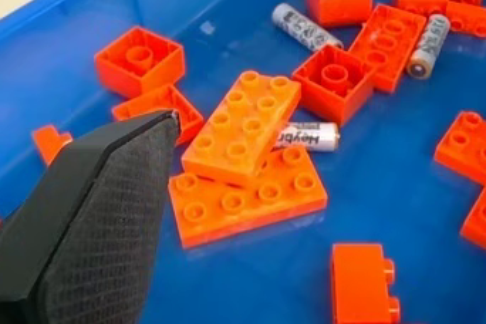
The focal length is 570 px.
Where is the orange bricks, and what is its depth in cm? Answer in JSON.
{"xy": [239, 125], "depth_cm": 23.4}
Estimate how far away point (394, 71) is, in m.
0.28
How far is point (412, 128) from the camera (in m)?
0.26
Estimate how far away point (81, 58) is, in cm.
24.7
